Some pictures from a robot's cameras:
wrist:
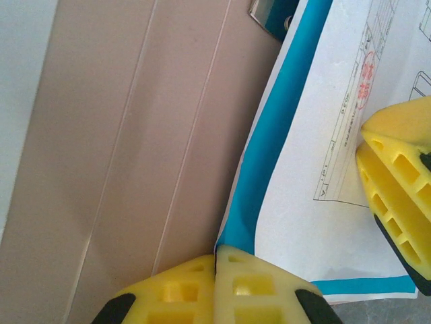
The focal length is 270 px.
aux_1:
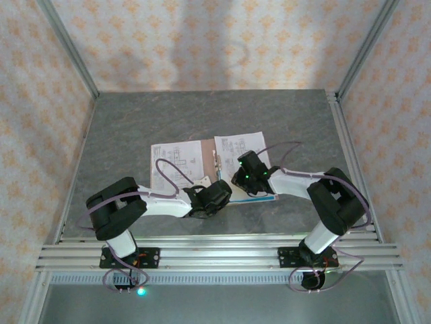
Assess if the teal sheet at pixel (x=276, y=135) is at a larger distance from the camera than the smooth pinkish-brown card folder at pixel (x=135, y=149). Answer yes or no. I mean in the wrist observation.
Yes
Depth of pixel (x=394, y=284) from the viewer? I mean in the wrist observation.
17.4 centimetres
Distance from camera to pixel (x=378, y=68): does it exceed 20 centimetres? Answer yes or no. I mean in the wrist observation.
No
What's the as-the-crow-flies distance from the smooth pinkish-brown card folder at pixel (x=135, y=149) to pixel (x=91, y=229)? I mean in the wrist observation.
2.4 centimetres
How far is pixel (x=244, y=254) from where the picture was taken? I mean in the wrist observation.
8.2 centimetres
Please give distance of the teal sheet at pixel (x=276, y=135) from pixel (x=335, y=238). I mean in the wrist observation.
6.9 centimetres
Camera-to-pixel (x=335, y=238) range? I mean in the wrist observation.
13.1 centimetres
